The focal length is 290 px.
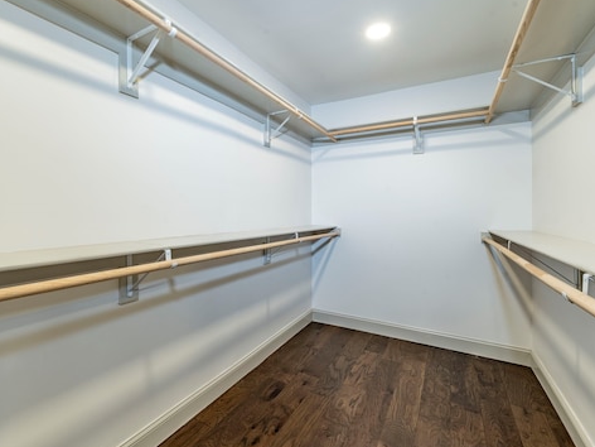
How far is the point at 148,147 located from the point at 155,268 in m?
0.68

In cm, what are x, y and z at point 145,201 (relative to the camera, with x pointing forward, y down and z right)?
(141, -11, -78)

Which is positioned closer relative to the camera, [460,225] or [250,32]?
[250,32]

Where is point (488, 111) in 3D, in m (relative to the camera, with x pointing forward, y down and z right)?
(2.21, -0.81, 1.38)

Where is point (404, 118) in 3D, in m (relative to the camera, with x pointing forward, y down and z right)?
(2.73, -0.97, 0.97)

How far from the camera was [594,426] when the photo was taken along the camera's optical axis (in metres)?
1.41

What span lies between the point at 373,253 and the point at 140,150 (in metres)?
2.26

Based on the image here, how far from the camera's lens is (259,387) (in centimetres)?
197

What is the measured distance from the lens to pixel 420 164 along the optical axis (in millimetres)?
2706

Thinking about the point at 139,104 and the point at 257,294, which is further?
the point at 257,294

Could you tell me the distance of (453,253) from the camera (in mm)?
2609

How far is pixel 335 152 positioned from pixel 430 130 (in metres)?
0.89

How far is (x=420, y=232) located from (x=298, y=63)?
1.80 metres

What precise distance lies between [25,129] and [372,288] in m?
2.78

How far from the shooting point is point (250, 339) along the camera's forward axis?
2.16 m

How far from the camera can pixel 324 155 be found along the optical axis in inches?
123

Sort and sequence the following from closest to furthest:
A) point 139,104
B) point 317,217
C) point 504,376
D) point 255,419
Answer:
point 139,104 < point 255,419 < point 504,376 < point 317,217

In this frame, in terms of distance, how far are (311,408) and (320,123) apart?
259cm

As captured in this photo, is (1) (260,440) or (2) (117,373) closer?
(2) (117,373)

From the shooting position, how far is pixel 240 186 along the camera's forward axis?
6.85 feet

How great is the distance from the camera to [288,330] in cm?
269

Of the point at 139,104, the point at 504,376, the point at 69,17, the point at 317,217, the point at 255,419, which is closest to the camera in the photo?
the point at 69,17

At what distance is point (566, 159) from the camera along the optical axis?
1752 mm
